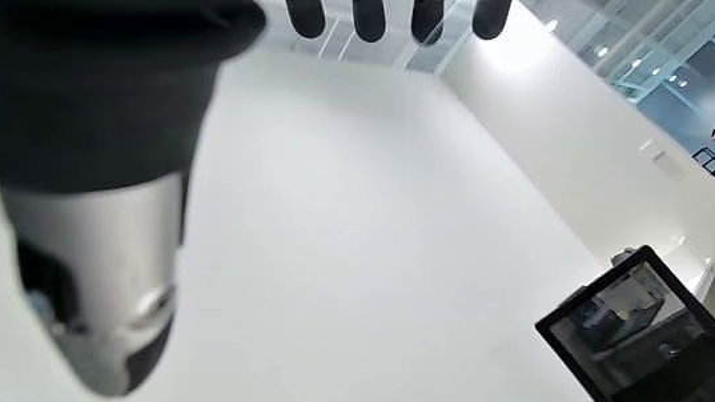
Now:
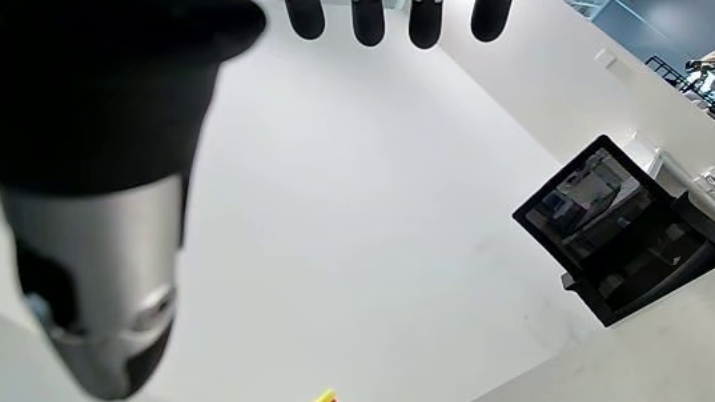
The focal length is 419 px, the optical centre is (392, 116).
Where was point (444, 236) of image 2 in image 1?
[455, 335]
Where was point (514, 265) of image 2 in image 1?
[533, 381]
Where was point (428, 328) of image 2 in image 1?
out of view
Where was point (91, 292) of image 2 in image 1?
on the gripper
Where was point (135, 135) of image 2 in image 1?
on the gripper
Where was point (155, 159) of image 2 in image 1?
on the gripper
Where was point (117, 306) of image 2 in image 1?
on the gripper
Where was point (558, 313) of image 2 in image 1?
out of view
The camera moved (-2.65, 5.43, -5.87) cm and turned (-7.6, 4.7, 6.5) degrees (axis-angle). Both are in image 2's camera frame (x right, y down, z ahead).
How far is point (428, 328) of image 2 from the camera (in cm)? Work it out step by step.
Match in image 1: out of view, so can't triangulate
Estimated depth ≈ 105.3 cm
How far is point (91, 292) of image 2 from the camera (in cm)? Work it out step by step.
Match in image 1: it moves with the camera, so can't triangulate
Estimated depth ≈ 6.2 cm
